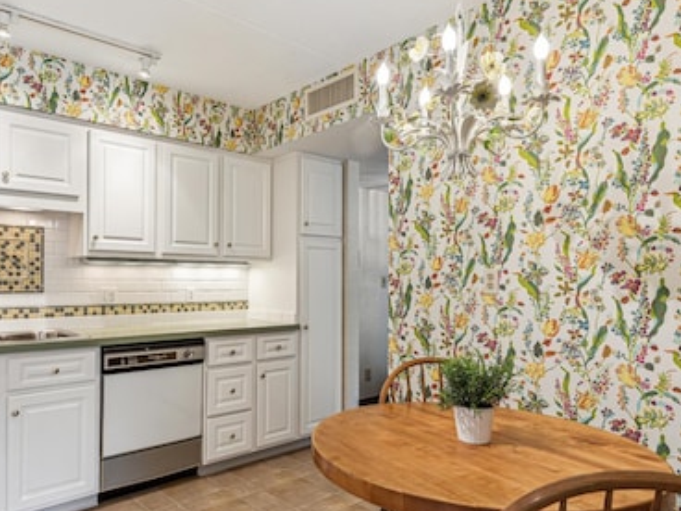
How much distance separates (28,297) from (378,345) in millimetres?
3294

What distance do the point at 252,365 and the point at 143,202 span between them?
4.40 ft

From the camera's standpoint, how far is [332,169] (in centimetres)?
410

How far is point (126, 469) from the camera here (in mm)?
2806

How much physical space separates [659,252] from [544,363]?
637 millimetres

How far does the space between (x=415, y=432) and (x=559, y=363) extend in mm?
956

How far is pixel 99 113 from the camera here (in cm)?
324

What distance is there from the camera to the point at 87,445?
2645 millimetres

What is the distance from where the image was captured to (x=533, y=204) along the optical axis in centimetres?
239

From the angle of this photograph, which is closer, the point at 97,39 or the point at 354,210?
the point at 97,39

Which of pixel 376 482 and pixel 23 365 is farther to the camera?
pixel 23 365

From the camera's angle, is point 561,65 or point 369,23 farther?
point 369,23

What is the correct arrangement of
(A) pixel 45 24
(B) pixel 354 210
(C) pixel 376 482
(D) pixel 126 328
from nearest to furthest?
(C) pixel 376 482, (A) pixel 45 24, (D) pixel 126 328, (B) pixel 354 210

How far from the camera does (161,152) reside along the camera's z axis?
3369 mm

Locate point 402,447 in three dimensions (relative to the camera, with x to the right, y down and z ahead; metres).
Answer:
(0.17, 0.56, 1.47)

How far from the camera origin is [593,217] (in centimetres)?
221

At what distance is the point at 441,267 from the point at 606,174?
0.87 meters

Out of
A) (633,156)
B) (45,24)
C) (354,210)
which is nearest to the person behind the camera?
(633,156)

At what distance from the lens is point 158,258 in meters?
3.39

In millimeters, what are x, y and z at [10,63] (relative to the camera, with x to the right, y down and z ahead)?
(-1967, -1132, 2872)

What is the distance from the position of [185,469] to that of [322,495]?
2.95 feet

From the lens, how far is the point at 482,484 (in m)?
1.22

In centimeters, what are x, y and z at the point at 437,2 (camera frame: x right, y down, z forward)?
(47, -125, 263)
